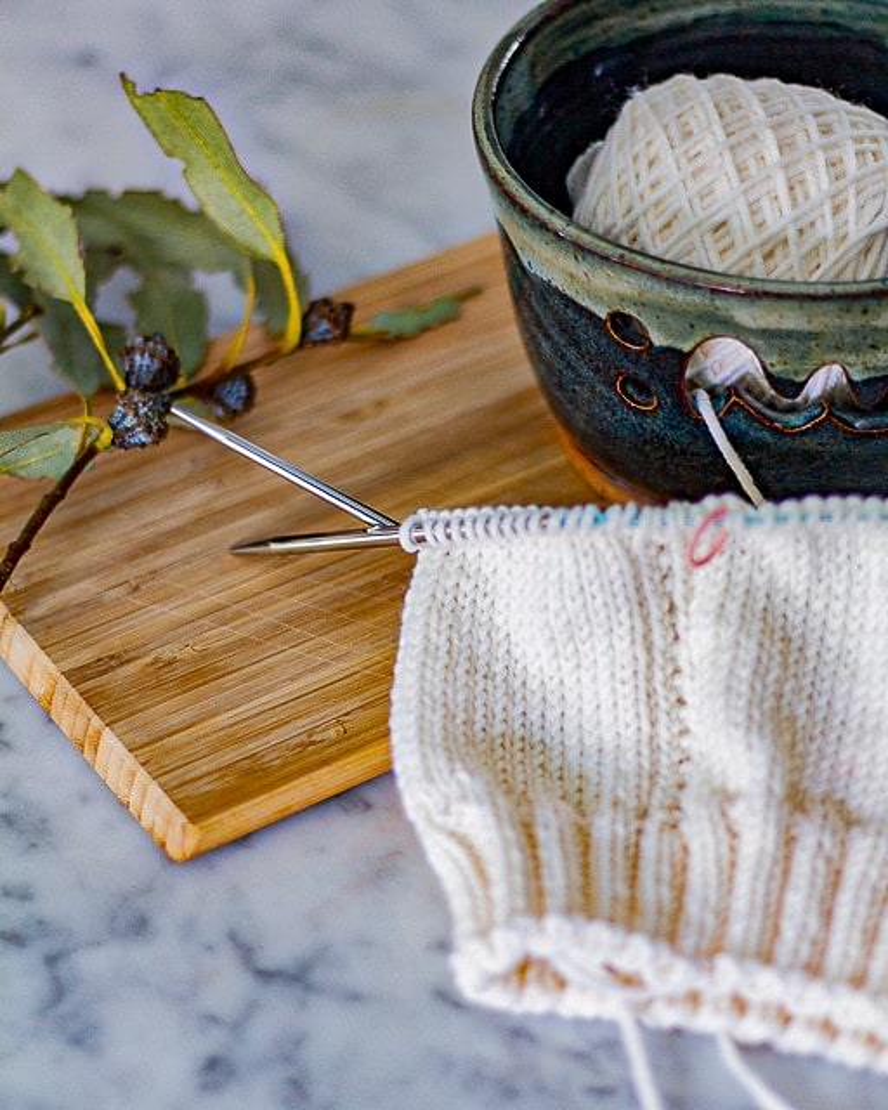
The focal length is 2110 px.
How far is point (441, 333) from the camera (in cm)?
61.9
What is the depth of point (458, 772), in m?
0.458
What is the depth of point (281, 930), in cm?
46.5
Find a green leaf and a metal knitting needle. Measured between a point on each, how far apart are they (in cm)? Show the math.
Green leaf: at (219, 182), depth ≈ 54.7 cm
Metal knitting needle: at (290, 474), depth ≈ 53.7 cm
Gap across the image ≈ 7.8 cm
Depth gap = 54.7 - 53.7 = 1.0 cm
Total distance = √(gap across the image² + depth gap²) = √(7.8² + 1.0²) = 7.9 cm
